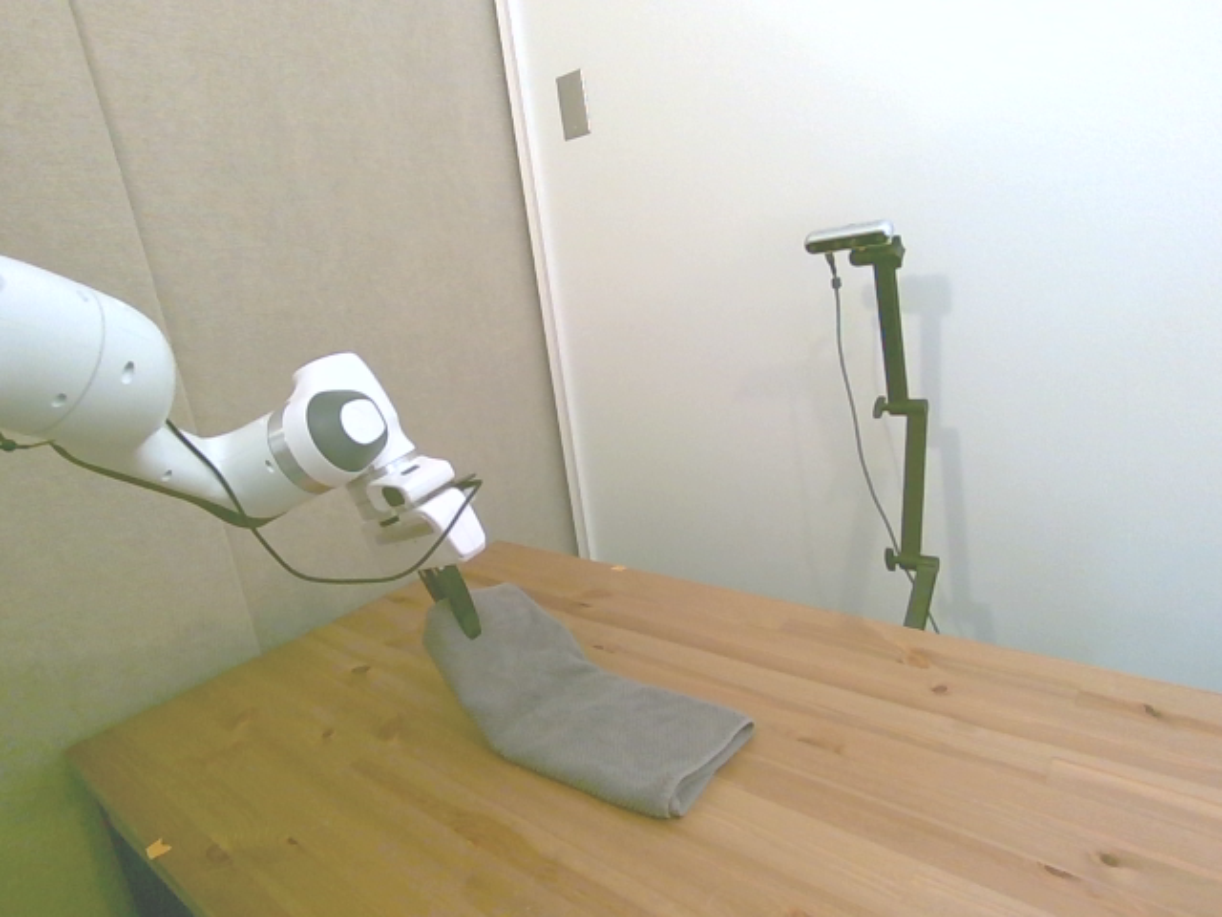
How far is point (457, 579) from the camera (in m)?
0.862
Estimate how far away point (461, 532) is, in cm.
78.7
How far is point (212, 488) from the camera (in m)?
0.718
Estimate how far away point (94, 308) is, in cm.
49.9
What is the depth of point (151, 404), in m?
0.539
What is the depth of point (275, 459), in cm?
71.5
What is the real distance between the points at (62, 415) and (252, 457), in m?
0.228
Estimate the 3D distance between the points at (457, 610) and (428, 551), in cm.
8.3
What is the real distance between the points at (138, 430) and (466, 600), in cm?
41.2
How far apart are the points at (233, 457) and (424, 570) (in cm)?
24.3
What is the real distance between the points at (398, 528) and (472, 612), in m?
0.129
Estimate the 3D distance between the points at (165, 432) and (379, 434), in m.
0.185
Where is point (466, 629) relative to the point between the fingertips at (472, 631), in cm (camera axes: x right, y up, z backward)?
-0.4, 0.6, 1.6
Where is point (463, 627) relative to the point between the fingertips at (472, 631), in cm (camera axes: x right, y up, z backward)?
-0.9, 0.7, 1.3
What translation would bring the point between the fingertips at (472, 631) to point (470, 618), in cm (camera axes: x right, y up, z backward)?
0.0, 1.8, 1.2
